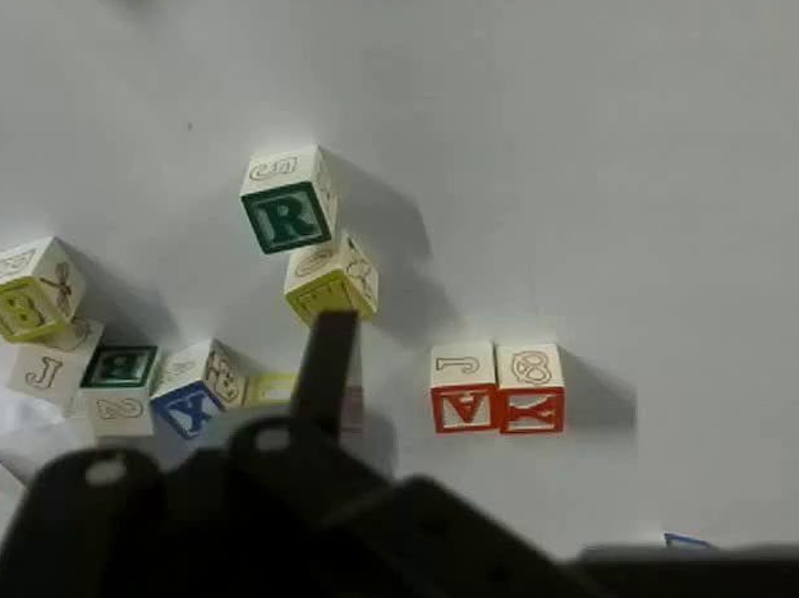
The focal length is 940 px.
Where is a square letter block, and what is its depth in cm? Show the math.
Pixel: (288, 196)
Opposite edges: (279, 153), (299, 247)
Size in pixels = √((299 - 279)² + (247 - 153)²) = 96 px
Physical size ≈ 4.0 cm
Depth = focal length × physical size / size in pixels = 940 × 4.0 / 96 = 39.2 cm
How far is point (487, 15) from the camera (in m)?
0.361
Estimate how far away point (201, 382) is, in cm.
42.2
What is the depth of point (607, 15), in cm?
36.1
